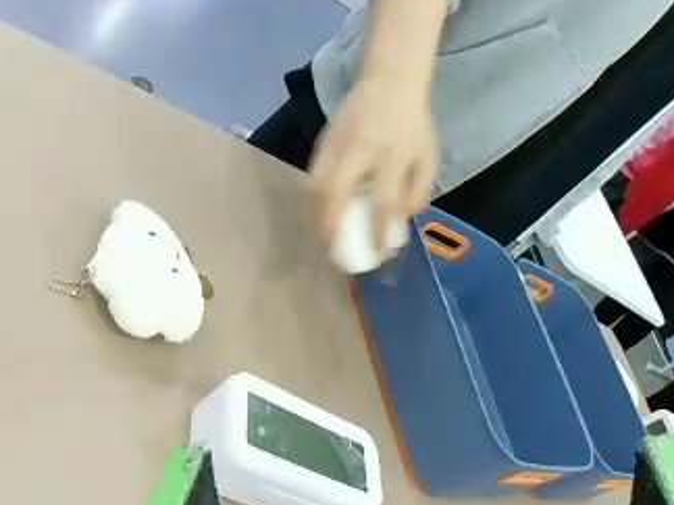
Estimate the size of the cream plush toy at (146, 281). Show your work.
Physical span ≈ 9.3 cm
Edge pixels: (108, 225), (187, 340)
Span in the image = sqrt((187 - 108)^2 + (340 - 225)^2) = 140 px
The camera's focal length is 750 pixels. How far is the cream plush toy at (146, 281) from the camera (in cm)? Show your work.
Distance = focal length * physical span / span in the image = 750 * 9.3 / 140 = 49.8 cm
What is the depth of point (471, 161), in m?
0.86
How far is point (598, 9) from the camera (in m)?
0.74
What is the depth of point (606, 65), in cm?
79.7
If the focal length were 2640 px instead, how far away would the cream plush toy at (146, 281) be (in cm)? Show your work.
Distance = focal length * physical span / span in the image = 2640 * 9.3 / 140 = 175.4 cm
